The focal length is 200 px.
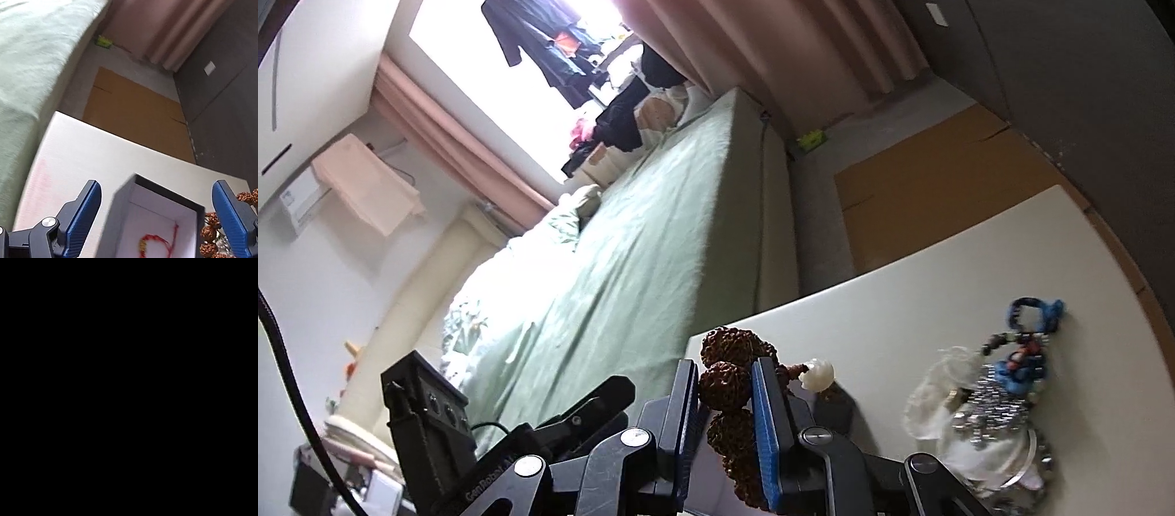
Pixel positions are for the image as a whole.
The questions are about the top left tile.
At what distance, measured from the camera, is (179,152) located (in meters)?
1.09

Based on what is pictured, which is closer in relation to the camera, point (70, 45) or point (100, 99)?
point (70, 45)

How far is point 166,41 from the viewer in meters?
1.45

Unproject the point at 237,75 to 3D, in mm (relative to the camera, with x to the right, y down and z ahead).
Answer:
(627, -322, 989)

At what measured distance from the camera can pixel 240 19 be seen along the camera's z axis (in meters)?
1.07

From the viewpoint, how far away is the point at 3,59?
29.6 cm

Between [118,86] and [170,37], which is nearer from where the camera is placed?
[118,86]

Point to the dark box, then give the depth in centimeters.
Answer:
(179, 207), 22.7 centimeters

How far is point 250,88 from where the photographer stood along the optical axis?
2.845 ft

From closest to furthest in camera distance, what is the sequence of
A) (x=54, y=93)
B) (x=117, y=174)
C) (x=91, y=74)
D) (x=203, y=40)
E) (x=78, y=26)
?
(x=117, y=174) → (x=54, y=93) → (x=78, y=26) → (x=91, y=74) → (x=203, y=40)

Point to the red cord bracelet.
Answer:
(154,257)

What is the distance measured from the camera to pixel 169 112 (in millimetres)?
1329

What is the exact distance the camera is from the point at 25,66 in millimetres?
316

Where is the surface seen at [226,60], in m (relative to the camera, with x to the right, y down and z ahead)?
(0.630, -0.460, 1.115)

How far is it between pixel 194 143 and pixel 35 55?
1047 mm

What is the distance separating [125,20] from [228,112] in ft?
3.38

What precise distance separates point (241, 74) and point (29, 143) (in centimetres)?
110.6

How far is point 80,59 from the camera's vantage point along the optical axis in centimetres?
123.5

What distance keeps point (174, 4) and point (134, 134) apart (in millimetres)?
1011
